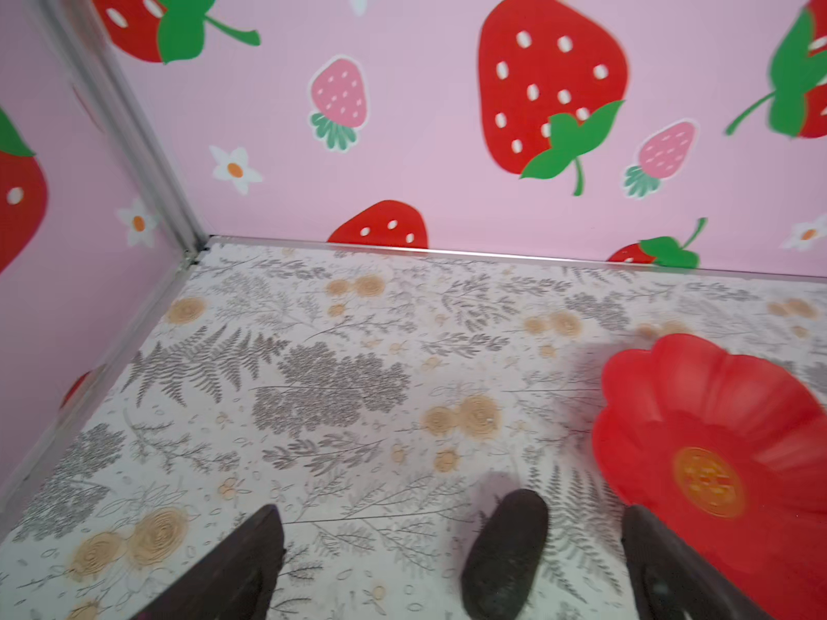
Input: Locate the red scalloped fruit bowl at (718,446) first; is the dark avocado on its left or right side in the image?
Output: left
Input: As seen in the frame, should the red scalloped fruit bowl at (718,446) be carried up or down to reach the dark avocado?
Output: down
